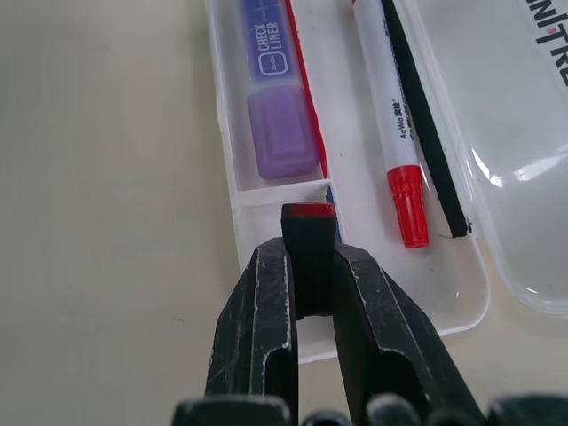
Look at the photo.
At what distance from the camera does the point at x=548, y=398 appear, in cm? 4.7 cm
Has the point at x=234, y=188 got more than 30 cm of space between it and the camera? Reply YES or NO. NO
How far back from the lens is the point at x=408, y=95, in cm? 15.1 cm
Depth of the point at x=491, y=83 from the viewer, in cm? 13.9 cm
